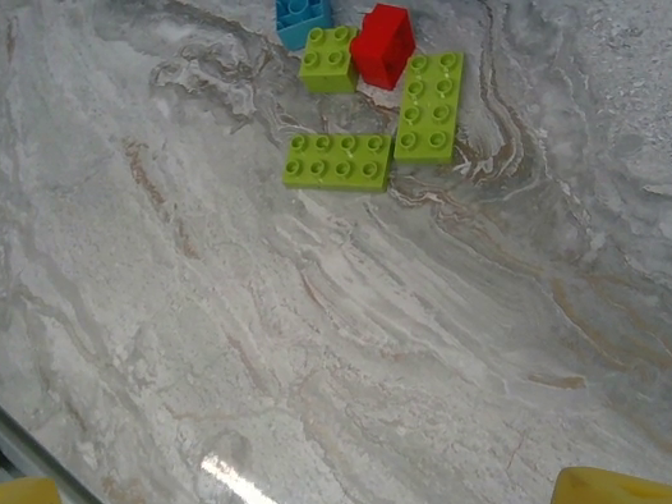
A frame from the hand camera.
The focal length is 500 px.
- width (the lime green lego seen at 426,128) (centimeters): 3
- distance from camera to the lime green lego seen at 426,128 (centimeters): 28
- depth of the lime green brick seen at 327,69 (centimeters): 30
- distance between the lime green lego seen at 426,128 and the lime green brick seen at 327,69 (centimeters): 7
